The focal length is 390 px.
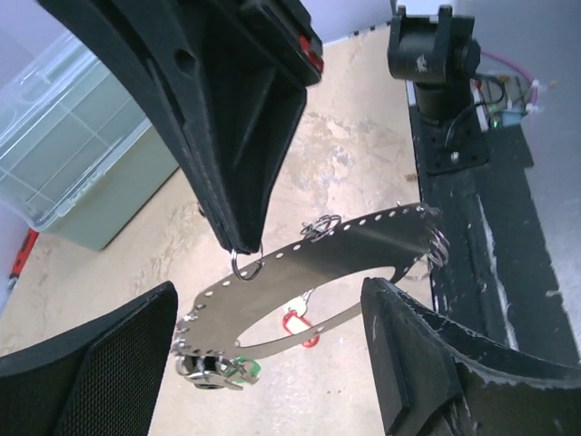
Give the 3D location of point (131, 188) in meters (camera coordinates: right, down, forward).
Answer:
(-0.252, -0.047, 0.620)

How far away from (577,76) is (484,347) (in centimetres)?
51.8

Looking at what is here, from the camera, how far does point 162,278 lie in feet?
1.84

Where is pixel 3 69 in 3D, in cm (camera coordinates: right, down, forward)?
(-57.1, -29.5, 77.7)

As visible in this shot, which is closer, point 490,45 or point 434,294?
point 434,294

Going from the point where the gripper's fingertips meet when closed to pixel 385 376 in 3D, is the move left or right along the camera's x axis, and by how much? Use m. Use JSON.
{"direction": "right", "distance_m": 0.034}

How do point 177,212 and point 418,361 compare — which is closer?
point 418,361

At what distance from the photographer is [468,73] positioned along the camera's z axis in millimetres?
405

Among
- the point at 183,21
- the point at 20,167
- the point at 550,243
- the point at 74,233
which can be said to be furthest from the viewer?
the point at 74,233

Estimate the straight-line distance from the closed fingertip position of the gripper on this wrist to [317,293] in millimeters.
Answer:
314

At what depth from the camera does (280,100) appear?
0.18 meters

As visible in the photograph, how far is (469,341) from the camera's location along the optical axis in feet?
0.28

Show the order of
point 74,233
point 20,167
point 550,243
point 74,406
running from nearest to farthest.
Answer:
point 74,406 → point 550,243 → point 20,167 → point 74,233

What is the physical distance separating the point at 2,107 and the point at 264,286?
1.882 ft

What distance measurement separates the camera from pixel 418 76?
1.368ft

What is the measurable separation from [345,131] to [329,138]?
2.5 cm

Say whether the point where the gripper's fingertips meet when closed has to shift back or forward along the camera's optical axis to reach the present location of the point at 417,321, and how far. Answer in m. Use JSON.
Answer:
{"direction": "back", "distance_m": 0.049}

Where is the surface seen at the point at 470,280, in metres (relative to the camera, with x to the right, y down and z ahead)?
(0.183, 0.063, 0.390)

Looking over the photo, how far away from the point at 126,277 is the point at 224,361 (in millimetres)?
424

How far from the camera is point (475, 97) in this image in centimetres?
49.8

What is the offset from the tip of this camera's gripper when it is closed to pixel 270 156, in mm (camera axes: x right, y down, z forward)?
(-3, -54, 31)

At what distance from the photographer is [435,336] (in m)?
0.09

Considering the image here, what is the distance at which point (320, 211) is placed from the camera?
0.51 m

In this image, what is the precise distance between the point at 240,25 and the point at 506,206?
14.49 inches

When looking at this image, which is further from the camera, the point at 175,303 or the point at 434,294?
the point at 434,294

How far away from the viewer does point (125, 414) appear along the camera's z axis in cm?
9.9

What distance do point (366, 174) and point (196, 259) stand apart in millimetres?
264
